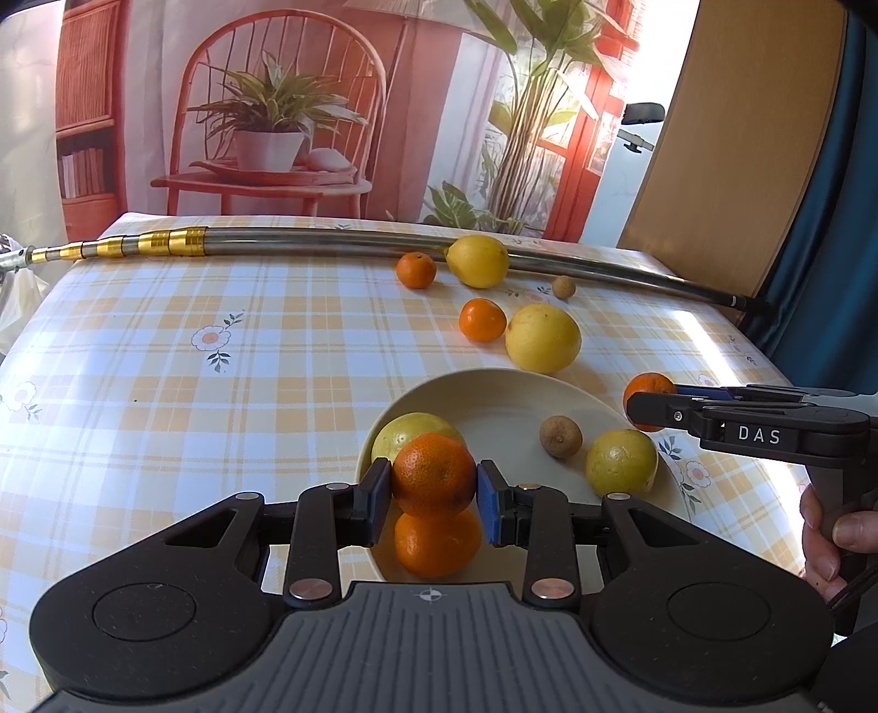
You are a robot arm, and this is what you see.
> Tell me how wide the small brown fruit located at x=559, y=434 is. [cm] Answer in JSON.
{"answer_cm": 2.5}
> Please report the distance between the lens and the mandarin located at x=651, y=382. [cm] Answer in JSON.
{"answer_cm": 23.2}
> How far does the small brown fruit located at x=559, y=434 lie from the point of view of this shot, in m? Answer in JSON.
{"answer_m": 0.246}
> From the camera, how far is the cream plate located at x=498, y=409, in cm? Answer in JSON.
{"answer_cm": 27.2}
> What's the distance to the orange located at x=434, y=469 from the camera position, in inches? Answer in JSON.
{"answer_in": 5.3}
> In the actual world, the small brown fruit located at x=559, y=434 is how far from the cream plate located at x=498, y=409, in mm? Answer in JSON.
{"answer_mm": 46}
